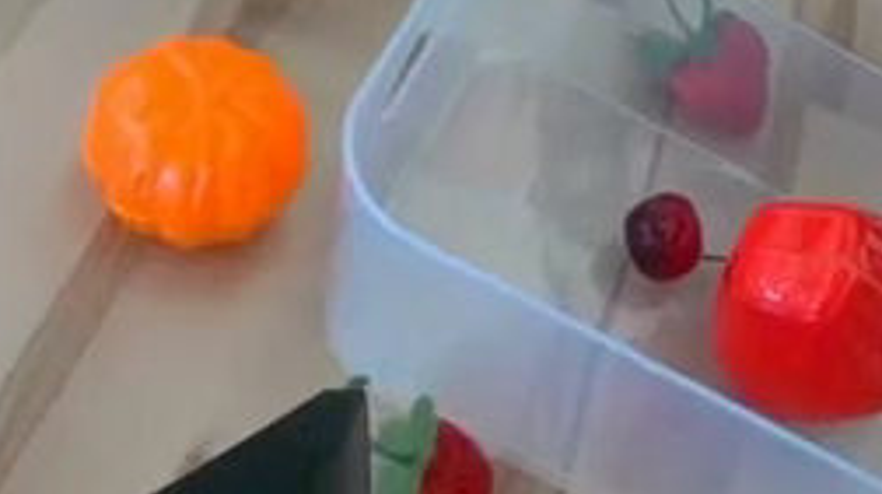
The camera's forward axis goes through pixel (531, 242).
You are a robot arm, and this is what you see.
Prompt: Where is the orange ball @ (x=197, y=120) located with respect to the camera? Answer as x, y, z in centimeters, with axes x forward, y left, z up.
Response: (26.3, 7.8, 2.9)

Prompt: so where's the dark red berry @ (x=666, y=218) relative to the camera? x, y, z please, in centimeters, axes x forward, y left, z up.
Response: (31.3, -3.7, 0.7)

